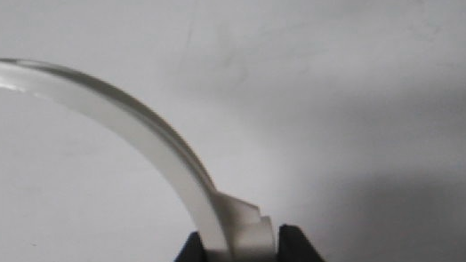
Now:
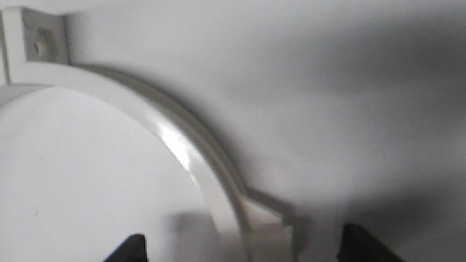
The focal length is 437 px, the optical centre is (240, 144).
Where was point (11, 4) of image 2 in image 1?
out of view
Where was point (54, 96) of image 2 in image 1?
out of view
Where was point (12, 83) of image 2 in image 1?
out of view
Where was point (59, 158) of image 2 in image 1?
out of view
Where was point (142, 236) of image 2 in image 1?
on the gripper
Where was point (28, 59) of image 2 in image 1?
out of view
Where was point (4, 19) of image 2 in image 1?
out of view
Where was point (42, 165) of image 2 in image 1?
out of view
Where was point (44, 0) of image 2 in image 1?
out of view
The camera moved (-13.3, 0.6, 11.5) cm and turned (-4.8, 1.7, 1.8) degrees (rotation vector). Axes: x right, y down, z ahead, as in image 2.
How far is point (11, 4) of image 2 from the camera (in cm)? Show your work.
Same point in image 1: out of view, so can't triangulate
Depth ≈ 14.1 cm
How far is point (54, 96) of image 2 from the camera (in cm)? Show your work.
Same point in image 1: out of view, so can't triangulate
Depth ≈ 14.1 cm
